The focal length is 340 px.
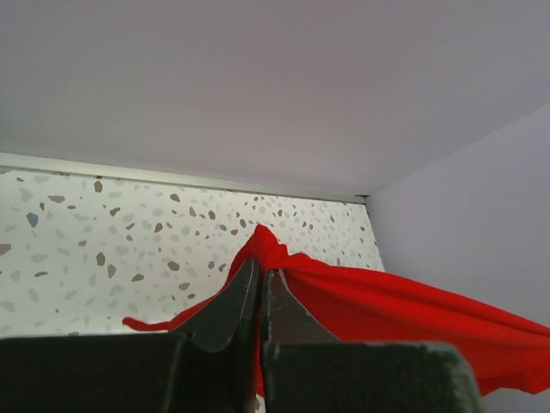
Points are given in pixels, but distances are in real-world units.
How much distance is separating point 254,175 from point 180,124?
9.55 inches

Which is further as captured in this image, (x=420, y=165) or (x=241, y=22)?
(x=420, y=165)

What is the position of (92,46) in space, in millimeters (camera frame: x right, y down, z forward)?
(-203, -175, 357)

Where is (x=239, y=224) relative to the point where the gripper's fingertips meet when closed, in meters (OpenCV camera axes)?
(-0.076, 0.006, 0.535)

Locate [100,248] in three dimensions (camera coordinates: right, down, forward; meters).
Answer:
(-0.271, 0.059, 0.502)

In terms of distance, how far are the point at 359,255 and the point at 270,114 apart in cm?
50.3

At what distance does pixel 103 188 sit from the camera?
1.767 feet

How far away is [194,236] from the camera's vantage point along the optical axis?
23.98 inches

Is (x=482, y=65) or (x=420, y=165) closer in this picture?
(x=482, y=65)

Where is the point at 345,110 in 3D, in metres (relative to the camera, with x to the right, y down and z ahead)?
(0.112, -0.169, 0.575)

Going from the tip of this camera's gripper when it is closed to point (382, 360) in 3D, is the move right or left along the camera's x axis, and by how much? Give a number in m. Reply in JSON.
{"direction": "right", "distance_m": 0.018}

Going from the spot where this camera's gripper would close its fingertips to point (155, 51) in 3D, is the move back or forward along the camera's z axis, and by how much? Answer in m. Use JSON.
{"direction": "forward", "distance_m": 0.230}

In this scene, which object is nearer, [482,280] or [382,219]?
[482,280]

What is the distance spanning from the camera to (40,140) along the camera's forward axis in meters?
0.475

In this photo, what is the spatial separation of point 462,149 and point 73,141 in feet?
2.798

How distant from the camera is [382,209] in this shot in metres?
1.012

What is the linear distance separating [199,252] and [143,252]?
0.329ft

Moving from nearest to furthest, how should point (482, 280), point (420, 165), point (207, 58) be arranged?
point (207, 58)
point (482, 280)
point (420, 165)

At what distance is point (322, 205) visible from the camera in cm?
87.5

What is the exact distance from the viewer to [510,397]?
29.05 inches

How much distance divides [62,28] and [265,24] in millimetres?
209

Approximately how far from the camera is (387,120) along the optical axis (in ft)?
2.091

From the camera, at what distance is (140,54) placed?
1.245ft

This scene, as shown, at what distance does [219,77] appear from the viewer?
43.9cm

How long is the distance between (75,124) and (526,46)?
68.7 cm

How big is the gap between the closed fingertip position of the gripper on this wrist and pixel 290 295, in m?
0.050

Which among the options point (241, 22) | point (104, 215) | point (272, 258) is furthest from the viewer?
point (104, 215)
